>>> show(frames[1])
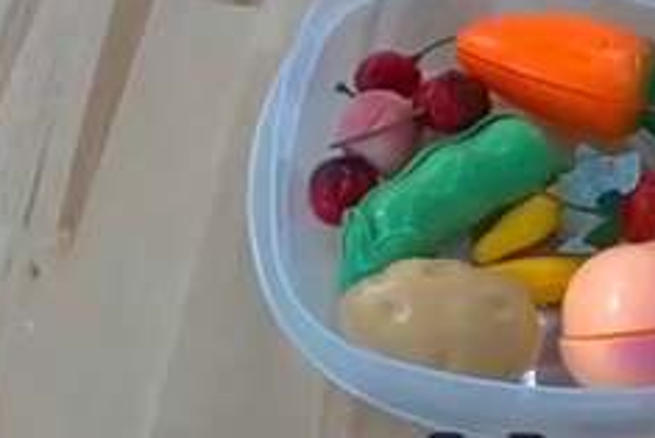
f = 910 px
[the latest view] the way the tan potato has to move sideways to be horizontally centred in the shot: left.
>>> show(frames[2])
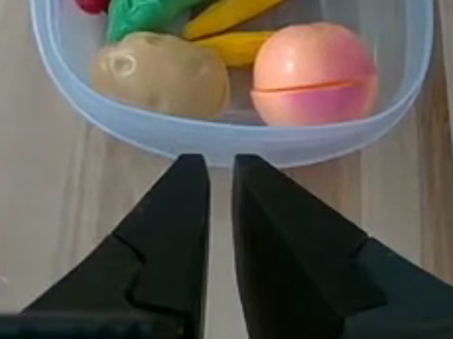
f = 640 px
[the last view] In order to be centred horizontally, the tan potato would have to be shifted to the right.
